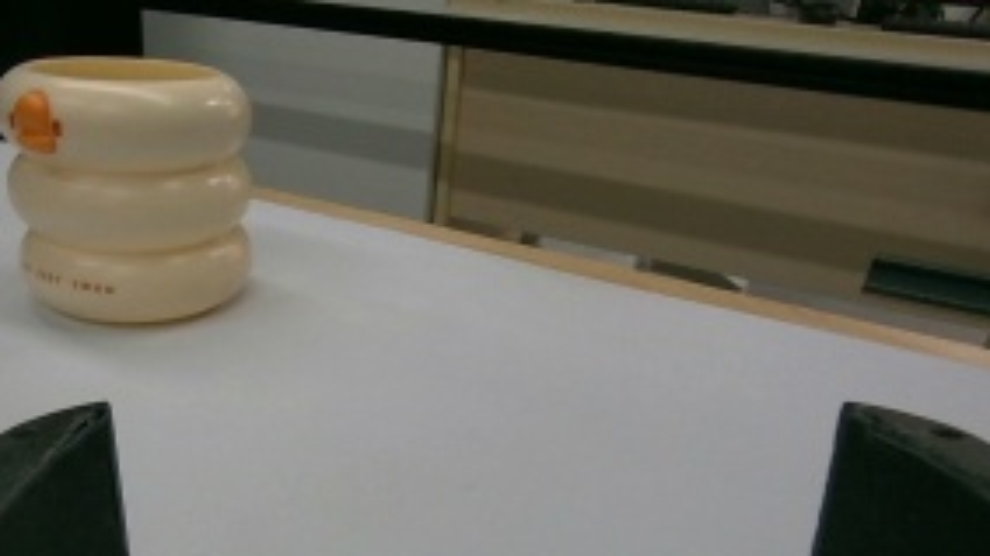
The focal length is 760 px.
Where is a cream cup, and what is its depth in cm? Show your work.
Location: (131, 183)
Endpoints: (8, 190), (250, 190)
Apparent span = 250 - 8 = 242 px
Physical span: about 9.9 cm
Distance from the camera = focal length * physical span / apparent span = 760 * 9.9 / 242 = 31.1 cm
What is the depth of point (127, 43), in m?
1.49
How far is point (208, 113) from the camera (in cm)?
30.6
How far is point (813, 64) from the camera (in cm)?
94.1
